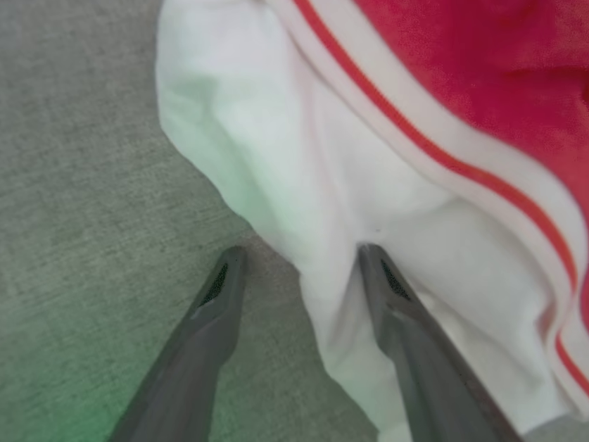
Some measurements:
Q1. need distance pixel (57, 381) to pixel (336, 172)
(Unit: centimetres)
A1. Roughly 8.2 cm in a straight line.

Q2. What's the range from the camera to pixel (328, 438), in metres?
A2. Close to 0.091 m.

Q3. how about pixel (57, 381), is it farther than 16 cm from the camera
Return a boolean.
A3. false

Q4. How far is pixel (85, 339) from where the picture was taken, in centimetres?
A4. I'd say 8.0 cm.

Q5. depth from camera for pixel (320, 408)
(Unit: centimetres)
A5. Approximately 9.1 cm.

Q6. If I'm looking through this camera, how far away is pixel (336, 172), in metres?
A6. 0.090 m, roughly.

